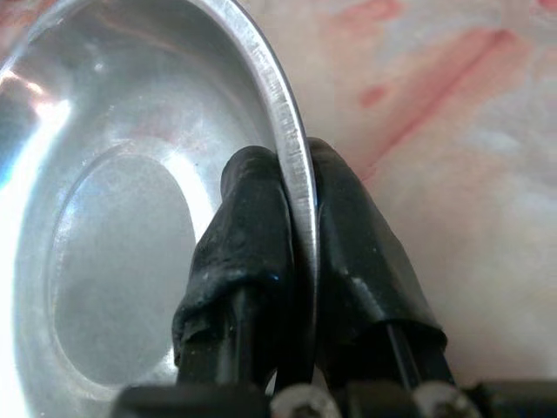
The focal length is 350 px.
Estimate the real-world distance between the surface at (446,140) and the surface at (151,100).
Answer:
0.112 metres.
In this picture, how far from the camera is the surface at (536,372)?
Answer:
0.090 metres.
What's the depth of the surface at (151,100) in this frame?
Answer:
0.137 metres.
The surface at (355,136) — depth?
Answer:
0.147 metres.
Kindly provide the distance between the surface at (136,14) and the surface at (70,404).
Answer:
0.141 metres.
